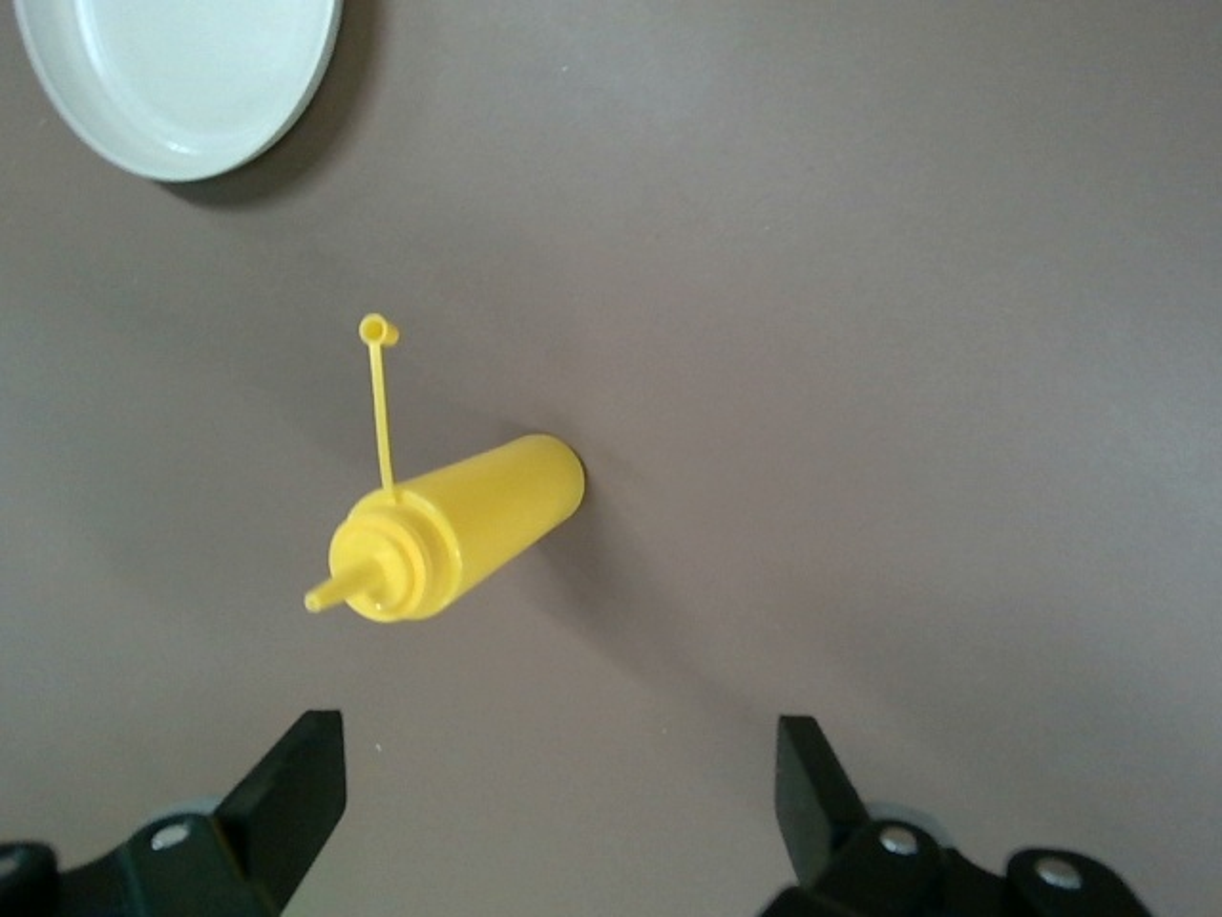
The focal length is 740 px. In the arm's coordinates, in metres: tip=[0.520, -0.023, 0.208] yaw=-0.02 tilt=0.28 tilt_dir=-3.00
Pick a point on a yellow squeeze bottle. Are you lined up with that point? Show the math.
Yellow squeeze bottle: pixel (422, 539)
Going straight down, the gripper lands at: (706, 517)
Error right in the picture: about -0.072 m
Error up in the picture: about 0.022 m, after correcting for the viewing angle (in raw pixels, the point is below the landing spot)
Picture right, in the arm's axes = (cos(yaw), sin(yaw)) = (cos(-0.02), sin(-0.02)) = (1.000, -0.020)
Picture up, in the arm's axes = (-sin(yaw), cos(yaw)) = (0.020, 1.000)
Move = error right * picture right + error up * picture up = -0.072 * (1.000, -0.020) + 0.022 * (0.020, 1.000) = (-0.072, 0.023) m
New position = tip + move = (0.520, -0.023) + (-0.072, 0.023) = (0.448, 0.000) m
Distance to move = sqrt((-0.072)^2 + 0.023^2) = 0.076 m
Lined up (within 0.02 m)? 0.076 >= 0.02, so no
